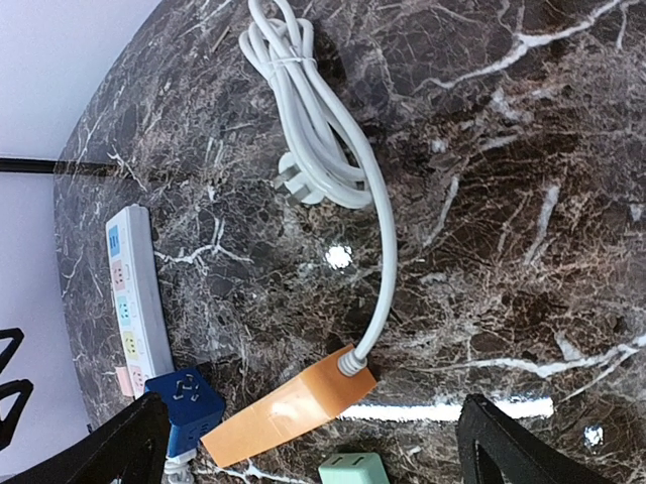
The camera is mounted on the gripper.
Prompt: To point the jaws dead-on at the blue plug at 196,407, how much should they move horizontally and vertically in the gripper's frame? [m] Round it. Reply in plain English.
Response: To center the blue plug at 196,407 on the tool axis, the gripper moves 0.11m to the left and 0.17m down.

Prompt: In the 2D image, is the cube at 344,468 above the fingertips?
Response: No.

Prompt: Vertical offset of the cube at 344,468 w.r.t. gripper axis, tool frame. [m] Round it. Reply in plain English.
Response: In the gripper's frame, the cube at 344,468 sits relative to its pointing line, up or down, at 0.13m down.

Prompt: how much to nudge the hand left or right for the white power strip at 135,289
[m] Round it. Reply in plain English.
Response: To line the gripper up with the white power strip at 135,289, it needs to move 0.19m to the left.

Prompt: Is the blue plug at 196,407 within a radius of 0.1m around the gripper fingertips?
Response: No.

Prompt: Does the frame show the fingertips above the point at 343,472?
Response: Yes.

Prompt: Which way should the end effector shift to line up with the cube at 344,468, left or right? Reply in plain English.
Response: The lateral correction needed for the cube at 344,468 is to the right.

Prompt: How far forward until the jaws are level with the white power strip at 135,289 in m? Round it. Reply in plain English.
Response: Along the tool axis, the white power strip at 135,289 sits beyond the tool tip by 0.22m.

